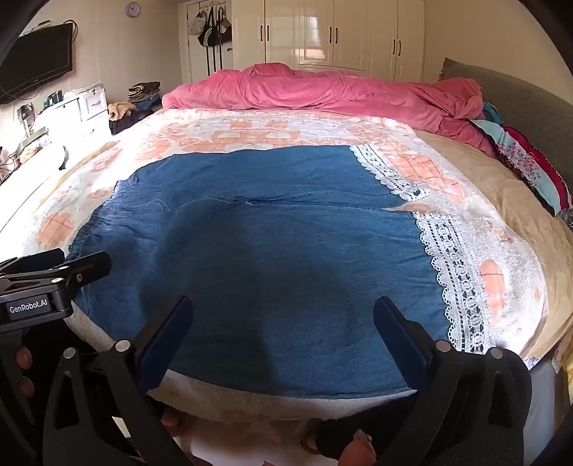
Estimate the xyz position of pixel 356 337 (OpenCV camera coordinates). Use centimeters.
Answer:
(5.5, 8.1, 15.4)

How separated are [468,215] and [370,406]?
0.323 meters

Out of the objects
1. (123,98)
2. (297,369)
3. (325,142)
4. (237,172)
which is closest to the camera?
(297,369)

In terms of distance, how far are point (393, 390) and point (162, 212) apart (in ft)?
1.011

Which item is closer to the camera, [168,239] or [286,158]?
[168,239]

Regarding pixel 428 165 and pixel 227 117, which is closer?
pixel 428 165

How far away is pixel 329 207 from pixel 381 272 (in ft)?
0.333

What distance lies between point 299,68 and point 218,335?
113.05 inches

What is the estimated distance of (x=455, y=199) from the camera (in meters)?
0.312

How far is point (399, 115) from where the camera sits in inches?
27.45

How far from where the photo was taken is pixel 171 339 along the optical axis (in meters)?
0.076

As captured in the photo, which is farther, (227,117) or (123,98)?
(123,98)

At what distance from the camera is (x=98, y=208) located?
0.245 metres

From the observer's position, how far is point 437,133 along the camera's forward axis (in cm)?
72.4

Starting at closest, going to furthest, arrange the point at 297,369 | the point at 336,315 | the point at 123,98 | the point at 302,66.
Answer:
the point at 297,369, the point at 336,315, the point at 123,98, the point at 302,66

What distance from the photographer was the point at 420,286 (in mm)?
178

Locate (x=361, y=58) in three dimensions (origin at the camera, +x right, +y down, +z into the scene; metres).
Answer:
(0.907, -2.092, 1.954)

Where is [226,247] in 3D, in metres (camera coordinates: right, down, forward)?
(-0.059, 0.014, 0.215)

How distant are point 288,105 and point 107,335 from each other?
2.912ft

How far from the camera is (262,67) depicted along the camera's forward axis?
1.310 m

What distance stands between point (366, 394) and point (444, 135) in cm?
102.5

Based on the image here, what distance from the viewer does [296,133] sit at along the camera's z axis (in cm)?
51.1

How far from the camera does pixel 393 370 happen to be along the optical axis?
13.7 centimetres
